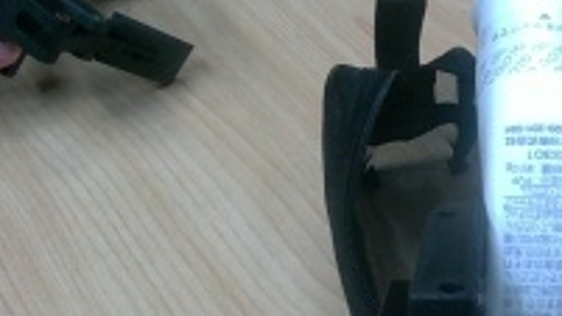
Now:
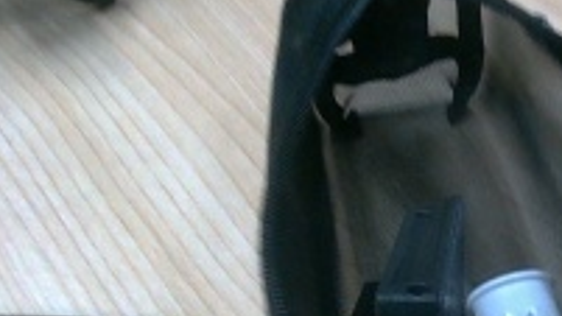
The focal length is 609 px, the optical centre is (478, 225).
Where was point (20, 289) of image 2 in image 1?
[99, 307]
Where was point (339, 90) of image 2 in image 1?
[366, 149]
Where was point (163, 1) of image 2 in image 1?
[213, 79]
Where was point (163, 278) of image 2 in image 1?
[215, 299]
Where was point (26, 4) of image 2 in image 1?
[101, 81]
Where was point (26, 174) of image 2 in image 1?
[103, 217]
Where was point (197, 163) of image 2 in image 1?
[242, 209]
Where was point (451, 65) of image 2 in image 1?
[452, 128]
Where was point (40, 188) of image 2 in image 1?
[114, 228]
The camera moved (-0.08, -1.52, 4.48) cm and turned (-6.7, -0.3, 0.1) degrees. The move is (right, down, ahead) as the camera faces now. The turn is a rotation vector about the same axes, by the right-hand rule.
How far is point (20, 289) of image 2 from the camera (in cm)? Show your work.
Same point in image 1: (99, 307)
Lens distortion: small
With the camera's turn undone = (99, 307) rotated by (6.7, 0.3, -0.1) degrees = (107, 236)
Disparity in x = 107 - 20 = 87 px
Pixels from centre = 107 - 478 = -371 px
Depth = (focal length × move right - pixels from centre × move ahead) / disparity = (609 × (-0.08) - (-371) × 4.48) / 87 = (-48.72 - (-1662.08)) / 87 = 1613.36 / 87 = 18.5 cm
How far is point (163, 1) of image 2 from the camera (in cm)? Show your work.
Same point in image 1: (213, 79)
Lens distortion: small
With the camera's turn undone = (213, 79) rotated by (6.7, 0.3, -0.1) degrees = (207, 2)
Disparity in x = 207 - 163 = 44 px
Pixels from centre = 207 - 478 = -271 px
Depth = (focal length × move right - pixels from centre × move ahead) / disparity = (609 × (-0.08) - (-271) × 4.48) / 44 = (-48.72 - (-1214.08)) / 44 = 1165.36 / 44 = 26.5 cm
